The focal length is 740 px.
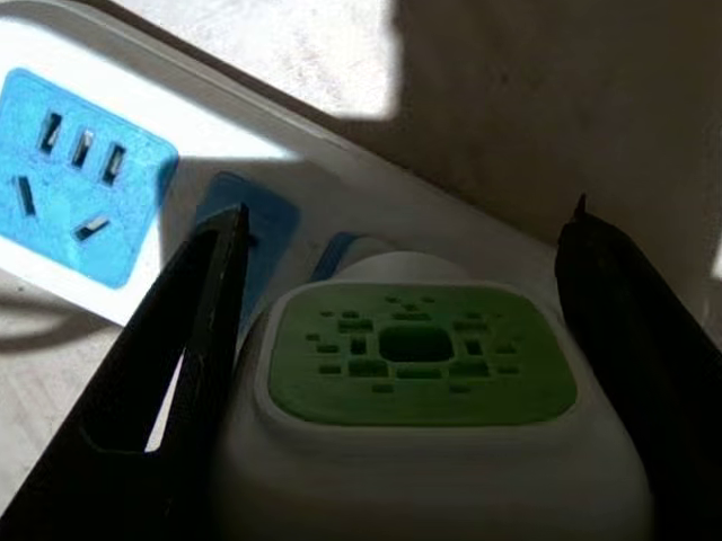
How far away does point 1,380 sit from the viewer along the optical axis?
0.576 ft

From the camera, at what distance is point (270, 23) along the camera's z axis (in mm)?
148

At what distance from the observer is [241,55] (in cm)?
15.1

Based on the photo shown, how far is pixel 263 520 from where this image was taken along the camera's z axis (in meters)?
0.08

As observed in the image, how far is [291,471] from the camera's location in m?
0.08

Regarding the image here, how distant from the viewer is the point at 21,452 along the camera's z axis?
187 mm
